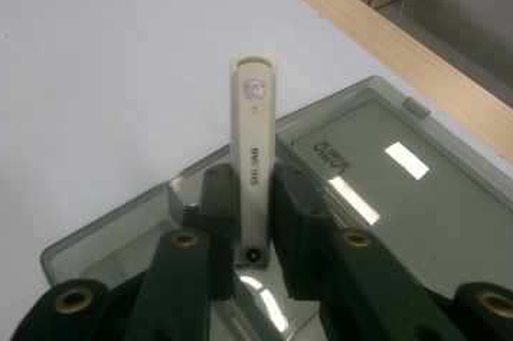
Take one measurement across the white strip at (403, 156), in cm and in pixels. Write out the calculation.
True span ≈ 2.9 cm
Endpoints: (391, 145), (423, 174)
Span in the image = √((423 − 391)² + (174 − 145)²) = 43 px
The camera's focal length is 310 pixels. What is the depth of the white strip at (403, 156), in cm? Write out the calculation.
Distance from the camera = focal length × true span / span in the image = 310 × 2.9 / 43 = 20.9 cm
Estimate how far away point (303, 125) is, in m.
0.216
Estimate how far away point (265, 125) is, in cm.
8.2
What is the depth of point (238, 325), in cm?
16.1
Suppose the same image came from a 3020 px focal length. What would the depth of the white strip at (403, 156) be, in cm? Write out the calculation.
Distance from the camera = focal length × true span / span in the image = 3020 × 2.9 / 43 = 203.7 cm
